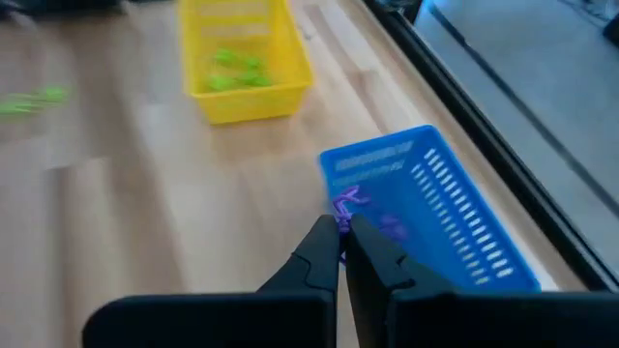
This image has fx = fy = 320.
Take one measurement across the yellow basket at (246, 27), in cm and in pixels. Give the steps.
True size ≈ 11.4 cm
Edge pixels: (183, 62), (304, 55)
Size in pixels = sqrt((304 - 183)^2 + (62 - 55)^2) = 121 px
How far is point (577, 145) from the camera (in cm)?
161.3
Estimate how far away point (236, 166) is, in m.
0.299
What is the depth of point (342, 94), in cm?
36.4
